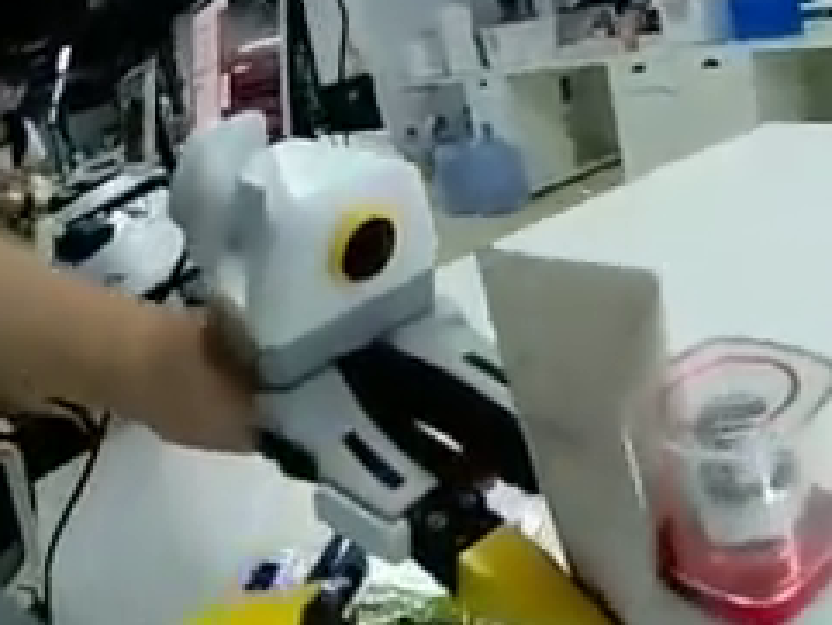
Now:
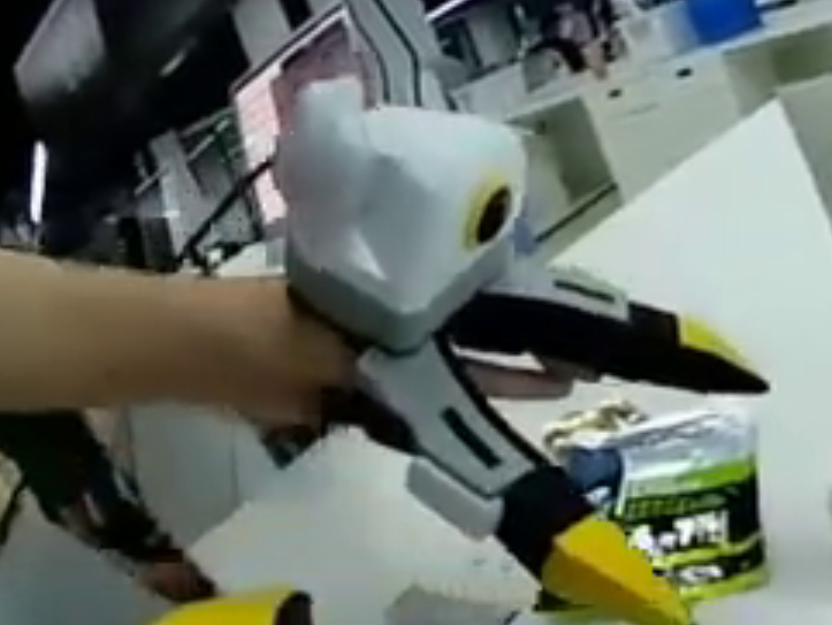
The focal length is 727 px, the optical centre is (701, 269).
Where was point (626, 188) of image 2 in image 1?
[629, 166]
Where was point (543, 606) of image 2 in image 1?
out of view
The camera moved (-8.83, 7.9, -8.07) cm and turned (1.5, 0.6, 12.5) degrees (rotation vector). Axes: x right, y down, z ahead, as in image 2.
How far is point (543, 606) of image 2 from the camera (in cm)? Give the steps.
Same point in image 1: out of view, so can't triangulate
Estimated depth ≈ 31.8 cm
